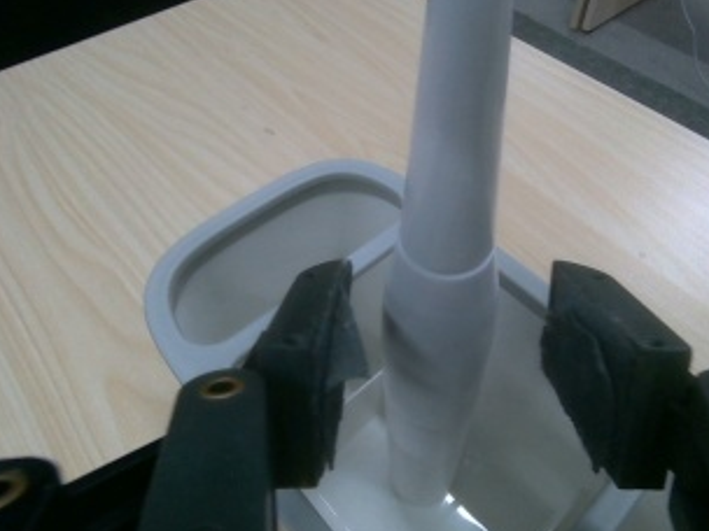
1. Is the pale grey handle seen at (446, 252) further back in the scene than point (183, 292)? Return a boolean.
false
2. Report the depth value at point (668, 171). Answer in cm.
about 28.5 cm
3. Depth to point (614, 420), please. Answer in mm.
about 71 mm
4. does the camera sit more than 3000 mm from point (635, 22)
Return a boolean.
false
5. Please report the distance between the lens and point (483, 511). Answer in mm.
about 190 mm
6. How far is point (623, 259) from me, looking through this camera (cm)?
about 25.2 cm
